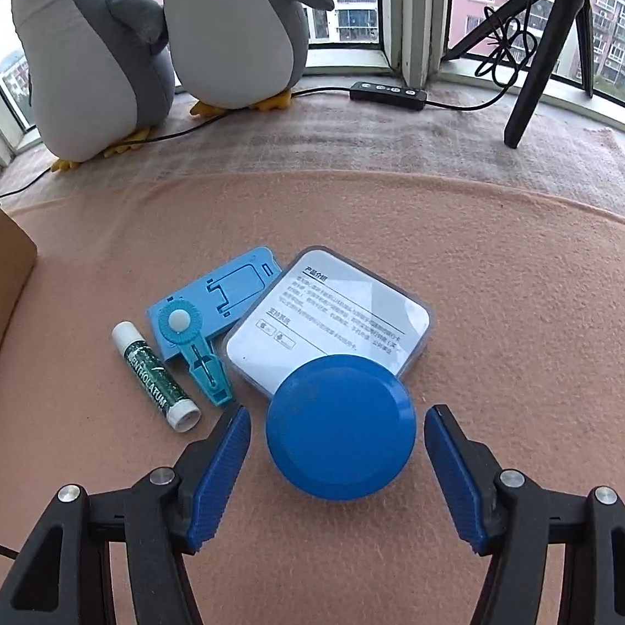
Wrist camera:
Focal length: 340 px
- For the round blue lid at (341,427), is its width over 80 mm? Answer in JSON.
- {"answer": false}
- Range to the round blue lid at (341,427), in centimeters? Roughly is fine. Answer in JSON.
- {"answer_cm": 11}
